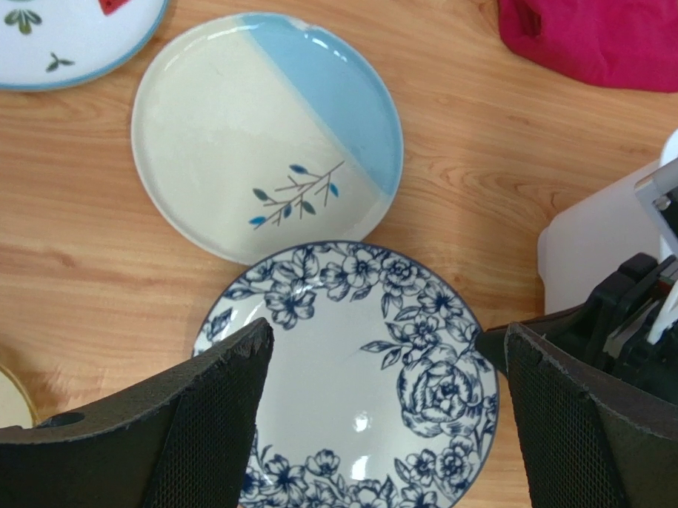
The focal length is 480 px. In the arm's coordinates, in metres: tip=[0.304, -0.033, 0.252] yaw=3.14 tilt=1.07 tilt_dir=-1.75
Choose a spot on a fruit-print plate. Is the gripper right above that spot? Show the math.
Fruit-print plate: at (19, 34)
Going straight down, the gripper lands at: (303, 343)
Error right in the image ~ -0.204 m
Error up in the image ~ 0.214 m
Image right, in the arm's axes = (cos(yaw), sin(yaw)) = (cos(3.14), sin(3.14)) = (-1.000, 0.002)
Image up, in the arm's axes = (-sin(yaw), cos(yaw)) = (-0.002, -1.000)
Move = error right * image right + error up * image up = -0.204 * (-1.000, 0.002) + 0.214 * (-0.002, -1.000) = (0.204, -0.214) m
Goal = tip + move = (0.304, -0.033) + (0.204, -0.214) = (0.508, -0.247) m
Length of the move = sqrt(0.204**2 + (-0.214)**2) = 0.296 m
Lined up (within 0.02 m)? 0.296 >= 0.02, so no
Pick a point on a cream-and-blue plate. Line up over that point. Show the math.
Cream-and-blue plate: at (267, 135)
Going straight down, the gripper lands at: (303, 343)
Error right in the image ~ -0.031 m
Error up in the image ~ 0.163 m
Image right, in the arm's axes = (cos(yaw), sin(yaw)) = (cos(3.14), sin(3.14)) = (-1.000, 0.002)
Image up, in the arm's axes = (-sin(yaw), cos(yaw)) = (-0.002, -1.000)
Move = error right * image right + error up * image up = -0.031 * (-1.000, 0.002) + 0.163 * (-0.002, -1.000) = (0.031, -0.163) m
Goal = tip + move = (0.304, -0.033) + (0.031, -0.163) = (0.335, -0.196) m
Length of the move = sqrt(0.031**2 + (-0.163)**2) = 0.166 m
Lined up to begin with (within 0.02 m)? 0.166 >= 0.02, so no
